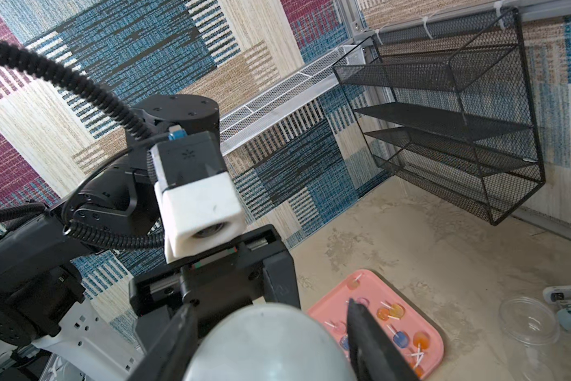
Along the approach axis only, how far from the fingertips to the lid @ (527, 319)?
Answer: Around 0.157 metres.
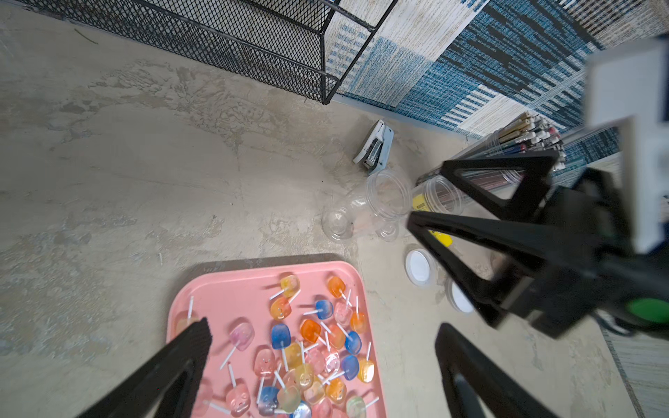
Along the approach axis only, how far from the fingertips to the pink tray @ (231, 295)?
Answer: Around 0.114 metres.
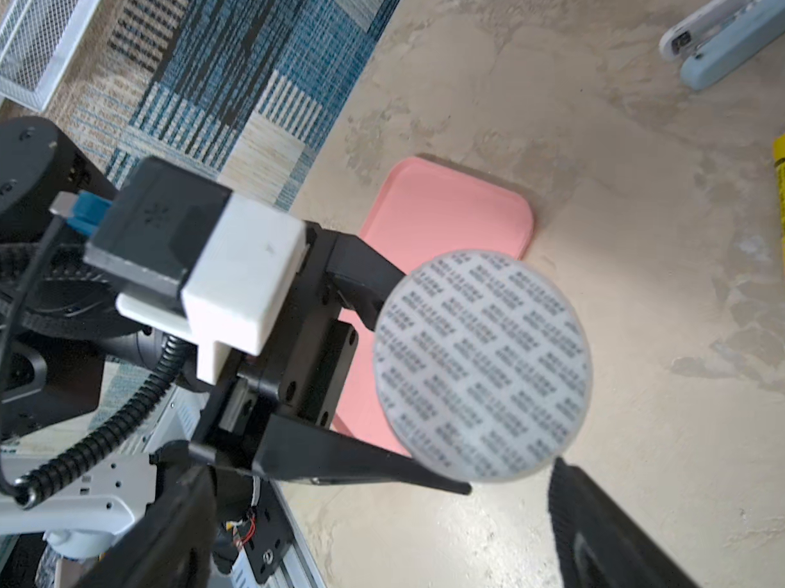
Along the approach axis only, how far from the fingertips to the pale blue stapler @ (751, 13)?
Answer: Around 0.303 metres.
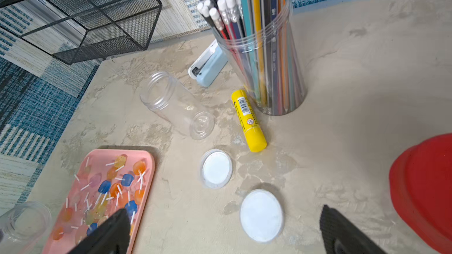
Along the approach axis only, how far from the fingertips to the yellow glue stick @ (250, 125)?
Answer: Around 0.184 metres.
